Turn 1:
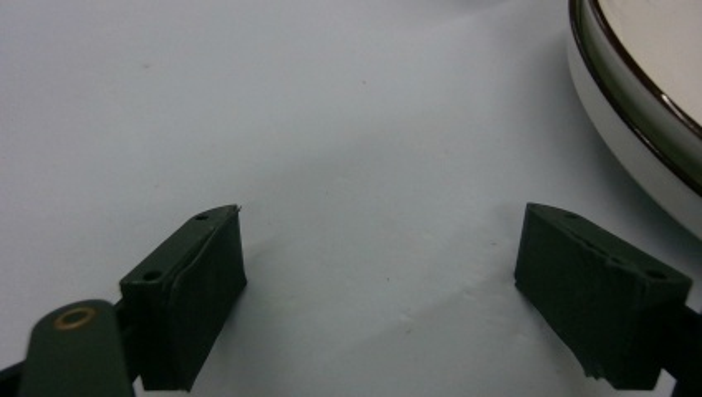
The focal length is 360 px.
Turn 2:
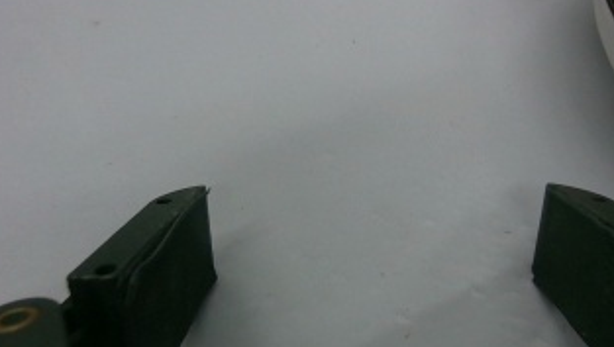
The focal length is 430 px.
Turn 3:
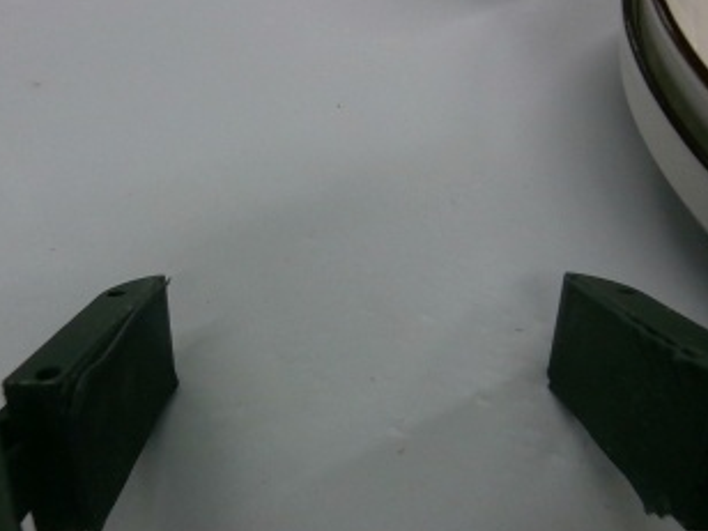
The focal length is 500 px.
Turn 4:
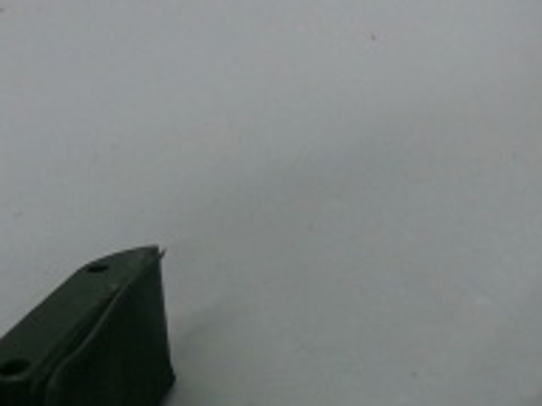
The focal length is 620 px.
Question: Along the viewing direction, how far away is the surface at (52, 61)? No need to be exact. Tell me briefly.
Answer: Roughly 0.15 metres.

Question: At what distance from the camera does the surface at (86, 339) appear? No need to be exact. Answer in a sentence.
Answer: The depth is 0.07 metres.

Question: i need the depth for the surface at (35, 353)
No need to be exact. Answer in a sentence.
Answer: I'd say 0.07 metres.

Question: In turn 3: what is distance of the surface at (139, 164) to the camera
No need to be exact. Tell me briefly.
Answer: Roughly 0.13 metres.

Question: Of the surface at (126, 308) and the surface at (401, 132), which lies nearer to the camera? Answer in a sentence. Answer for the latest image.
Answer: The surface at (126, 308) is in front.

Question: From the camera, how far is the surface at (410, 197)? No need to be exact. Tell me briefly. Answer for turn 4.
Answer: Roughly 0.12 metres from the viewpoint.

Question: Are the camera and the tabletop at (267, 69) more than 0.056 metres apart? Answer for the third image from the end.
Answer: Yes

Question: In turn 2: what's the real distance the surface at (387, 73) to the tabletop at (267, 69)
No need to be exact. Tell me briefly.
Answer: Best guess: 0.04 metres.

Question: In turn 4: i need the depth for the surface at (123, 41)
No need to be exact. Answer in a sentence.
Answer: The surface at (123, 41) sits about 0.15 metres away.

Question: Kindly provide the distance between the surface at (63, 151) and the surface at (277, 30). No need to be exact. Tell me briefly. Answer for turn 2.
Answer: Looks like 0.08 metres.

